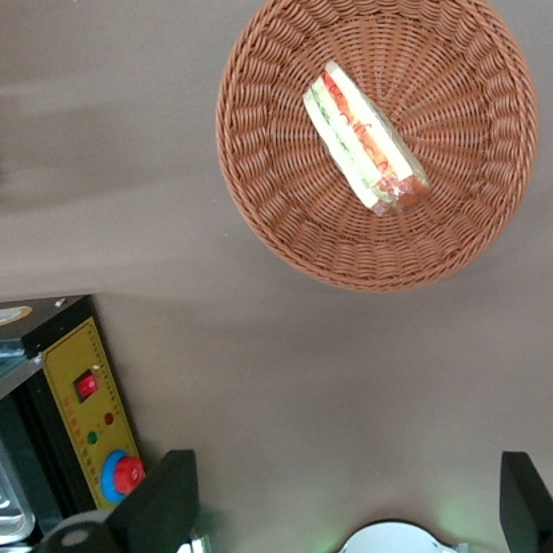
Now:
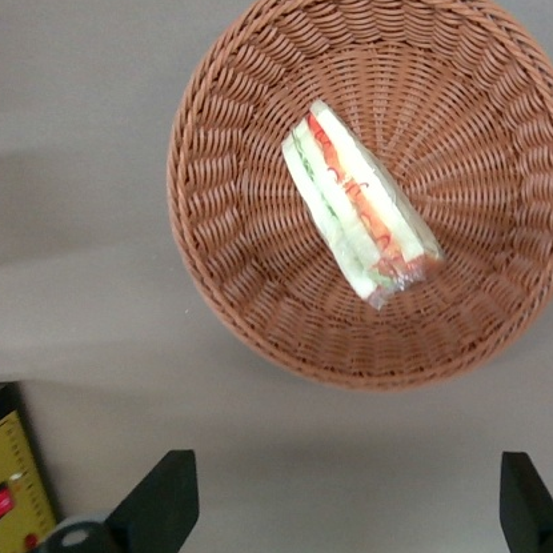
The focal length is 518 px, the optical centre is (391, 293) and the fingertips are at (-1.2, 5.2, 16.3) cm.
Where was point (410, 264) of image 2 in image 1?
[403, 182]
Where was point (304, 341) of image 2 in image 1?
[321, 254]
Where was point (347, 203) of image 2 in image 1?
[355, 139]
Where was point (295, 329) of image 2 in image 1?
[314, 245]
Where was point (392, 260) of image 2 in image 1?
[389, 179]
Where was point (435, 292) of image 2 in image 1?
[424, 215]
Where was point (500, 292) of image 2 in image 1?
[474, 213]
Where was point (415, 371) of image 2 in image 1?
[408, 275]
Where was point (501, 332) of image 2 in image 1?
[474, 243]
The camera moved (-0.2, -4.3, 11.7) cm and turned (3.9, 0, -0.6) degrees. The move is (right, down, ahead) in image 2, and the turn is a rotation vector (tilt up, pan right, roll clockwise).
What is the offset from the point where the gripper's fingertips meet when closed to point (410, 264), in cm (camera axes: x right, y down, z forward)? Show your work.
In image 1: (403, 182)
Lens distortion: small
With the camera's turn undone = (403, 182) rotated by (-3.9, 0, 0.6) degrees = (404, 219)
Parallax in y = 219 - 264 = -45 px
Pixels from centre = 219 - 293 = -74 px
Depth = (focal length * move down - pixels from centre * move ahead) / parallax = (518 * (-4.3) - (-74) * 11.7) / (-45) = (-2227.4 - (-865.8)) / (-45) = -1361.6 / (-45) = 30.3 cm
Right of the camera = (x - centre x) * depth / focal length = (410 - 391) * 30.3 / 518 = 1.1 cm
Down from the camera = (y - centre y) * depth / focal length = (264 - 293) * 30.3 / 518 = -1.7 cm
Offset = (right, down, depth) - fingertips = (1.1, -1.7, 30.3) - (-1.2, 5.2, 16.3) = (2.3, -6.9, 14.0) cm
Between the fingers? no
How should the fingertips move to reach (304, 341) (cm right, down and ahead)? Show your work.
In image 1: (321, 254)
Lens distortion: small
With the camera's turn undone = (321, 254) rotated by (-3.9, 0, 0.6) degrees = (321, 289)
Parallax in y = 289 - 341 = -52 px
Pixels from centre = 289 - 293 = -4 px
Depth = (focal length * move down - pixels from centre * move ahead) / parallax = (518 * (-4.3) - (-4) * 11.7) / (-52) = (-2227.4 - (-46.8)) / (-52) = -2180.6 / (-52) = 41.9 cm
Right of the camera = (x - centre x) * depth / focal length = (304 - 391) * 41.9 / 518 = -7.0 cm
Down from the camera = (y - centre y) * depth / focal length = (341 - 293) * 41.9 / 518 = 3.9 cm
Offset = (right, down, depth) - fingertips = (-7.0, 3.9, 41.9) - (-1.2, 5.2, 16.3) = (-5.8, -1.3, 25.6) cm
Between the fingers? no
